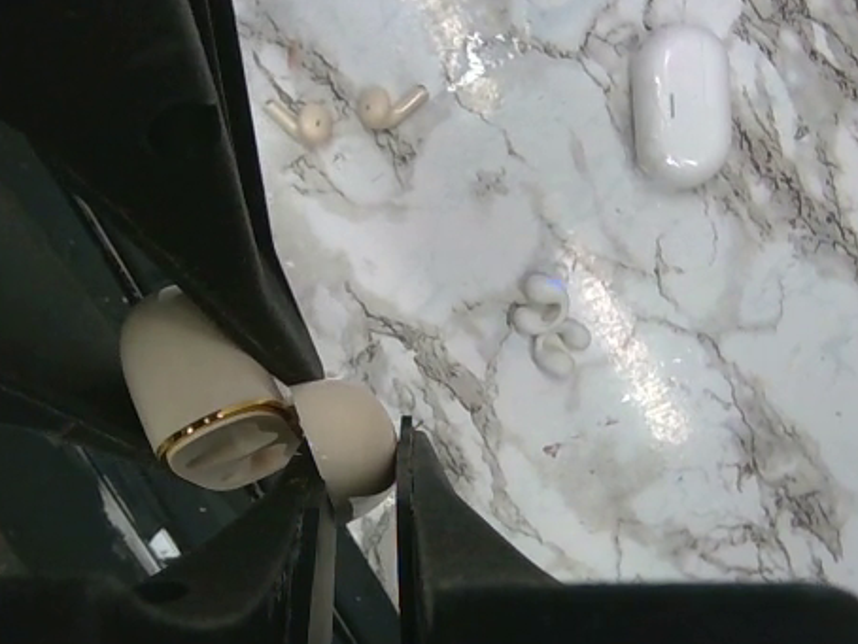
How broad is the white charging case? 3.9 centimeters
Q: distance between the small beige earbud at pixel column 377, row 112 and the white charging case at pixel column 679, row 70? 12.8 centimeters
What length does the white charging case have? 6.7 centimeters
